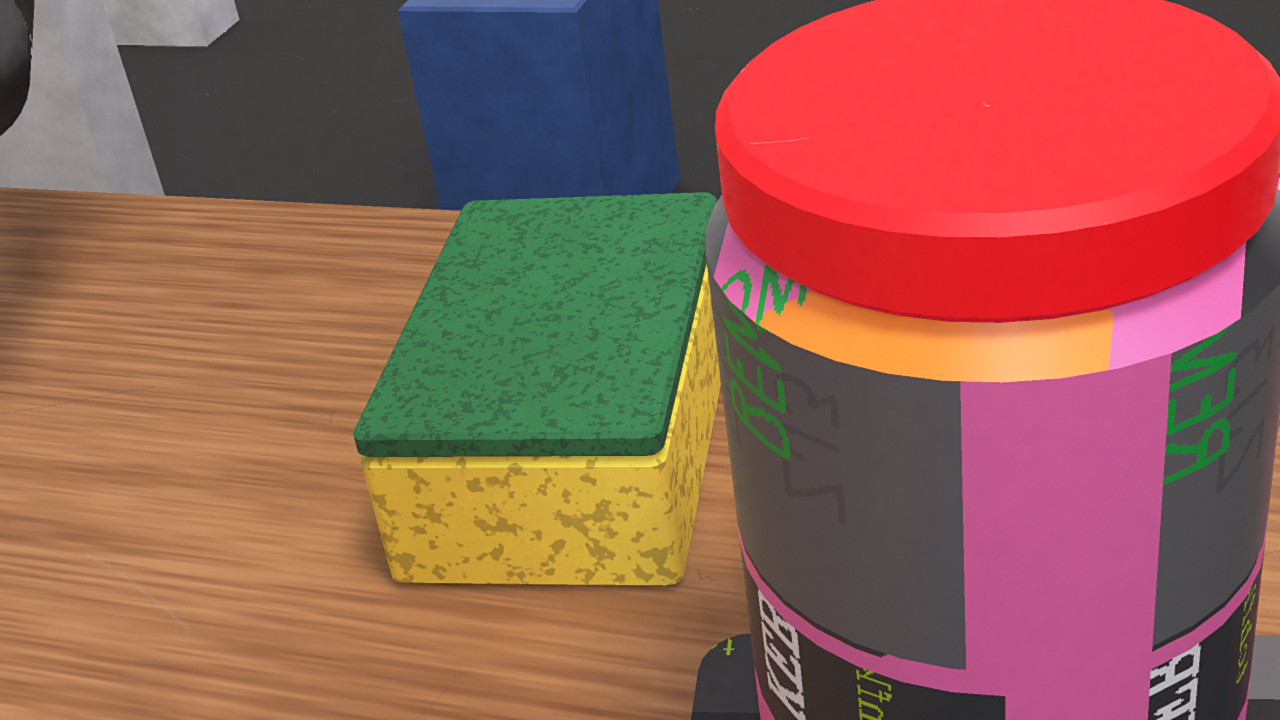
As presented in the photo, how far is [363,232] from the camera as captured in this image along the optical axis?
0.488m

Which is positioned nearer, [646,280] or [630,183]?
[646,280]

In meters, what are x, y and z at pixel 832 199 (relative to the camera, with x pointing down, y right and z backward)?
(-0.019, 0.023, -0.197)

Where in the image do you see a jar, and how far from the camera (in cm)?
(1001, 359), 19.6 cm

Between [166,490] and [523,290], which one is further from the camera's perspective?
[166,490]

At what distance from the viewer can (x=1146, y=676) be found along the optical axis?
0.740 ft

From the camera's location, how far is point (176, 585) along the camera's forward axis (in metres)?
0.363

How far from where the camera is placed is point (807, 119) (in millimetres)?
215

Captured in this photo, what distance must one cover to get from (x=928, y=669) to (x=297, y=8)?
9.440ft

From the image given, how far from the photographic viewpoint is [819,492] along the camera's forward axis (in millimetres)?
219

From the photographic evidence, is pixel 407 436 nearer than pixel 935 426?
No

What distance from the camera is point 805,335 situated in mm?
207

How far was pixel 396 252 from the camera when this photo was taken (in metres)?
0.476

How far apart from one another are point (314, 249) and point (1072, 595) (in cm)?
31.5

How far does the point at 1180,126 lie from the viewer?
0.659 feet

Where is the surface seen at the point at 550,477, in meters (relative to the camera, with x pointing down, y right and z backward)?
(0.023, -0.018, -0.328)

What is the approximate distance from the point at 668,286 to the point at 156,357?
0.159 meters

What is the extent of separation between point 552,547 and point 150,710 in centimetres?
8.6
